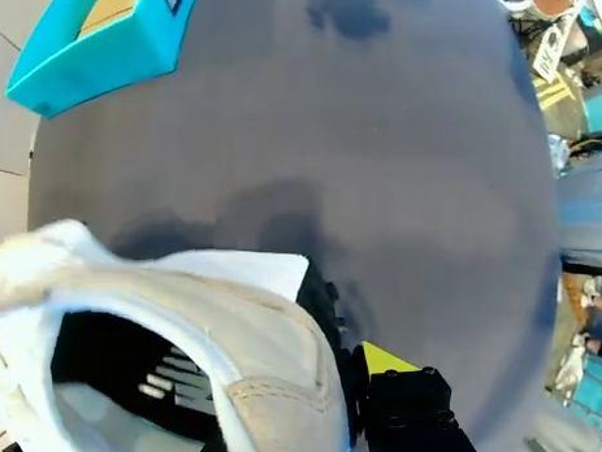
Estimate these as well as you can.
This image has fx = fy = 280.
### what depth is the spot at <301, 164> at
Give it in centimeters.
33 cm.

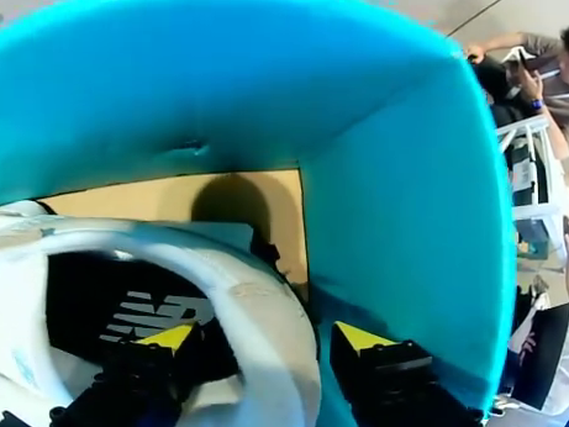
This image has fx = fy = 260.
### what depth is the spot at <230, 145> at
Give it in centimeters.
11 cm.

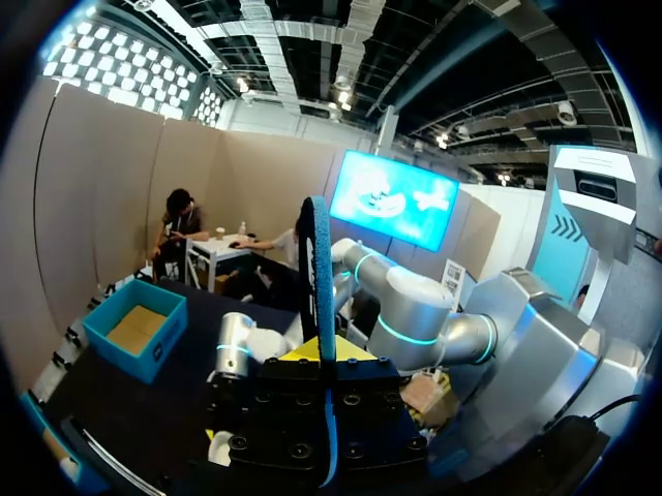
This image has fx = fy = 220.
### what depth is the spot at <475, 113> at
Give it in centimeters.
436 cm.

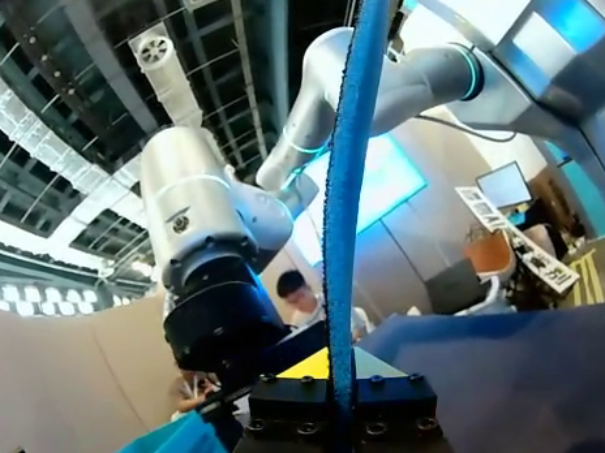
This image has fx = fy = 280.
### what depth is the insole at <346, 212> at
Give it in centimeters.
7 cm.

